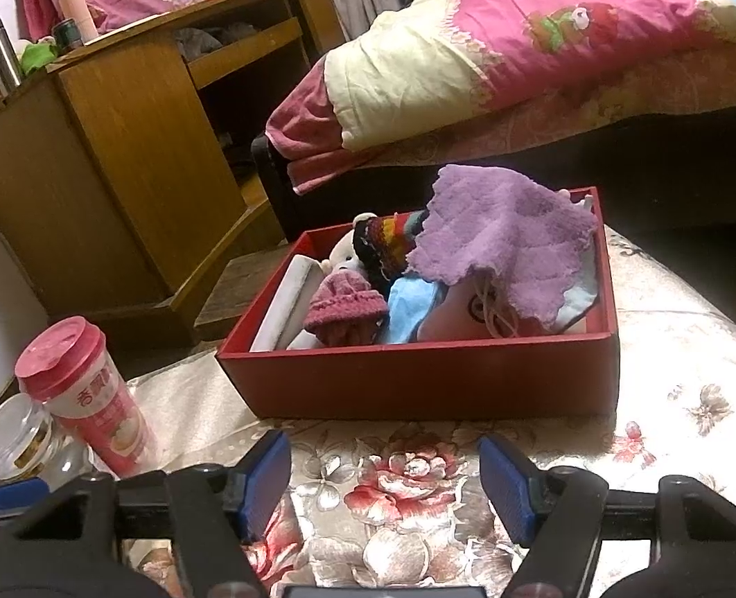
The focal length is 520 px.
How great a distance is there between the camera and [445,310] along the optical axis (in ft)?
1.152

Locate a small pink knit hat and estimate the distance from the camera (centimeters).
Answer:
[344, 303], 35.5 centimeters

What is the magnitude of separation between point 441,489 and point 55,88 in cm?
85.1

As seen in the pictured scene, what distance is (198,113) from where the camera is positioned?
41.13 inches

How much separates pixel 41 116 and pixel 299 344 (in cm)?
74.0

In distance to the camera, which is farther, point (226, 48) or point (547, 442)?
point (226, 48)

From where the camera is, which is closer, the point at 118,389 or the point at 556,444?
the point at 556,444

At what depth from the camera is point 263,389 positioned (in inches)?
15.28

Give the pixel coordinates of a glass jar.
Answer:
[15,438]

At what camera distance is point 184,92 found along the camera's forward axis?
0.999 metres

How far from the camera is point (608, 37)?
0.458 metres

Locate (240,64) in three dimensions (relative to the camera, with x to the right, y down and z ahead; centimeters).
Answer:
(-32.1, -58.9, 117.2)

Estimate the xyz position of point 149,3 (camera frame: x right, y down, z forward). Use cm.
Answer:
(-68.3, -92.6, 131.4)

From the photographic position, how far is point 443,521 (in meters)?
0.287

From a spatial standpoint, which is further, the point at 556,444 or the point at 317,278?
the point at 317,278

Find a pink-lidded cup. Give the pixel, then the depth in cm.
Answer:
(77, 390), 32.8 cm

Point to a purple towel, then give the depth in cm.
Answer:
(501,241), 30.7 cm

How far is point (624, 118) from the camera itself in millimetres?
520

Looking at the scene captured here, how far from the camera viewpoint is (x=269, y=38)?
129.6 cm

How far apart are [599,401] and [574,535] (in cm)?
25.5

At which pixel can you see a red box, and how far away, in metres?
(421, 380), 0.330 metres

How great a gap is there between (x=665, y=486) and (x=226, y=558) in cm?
7.6
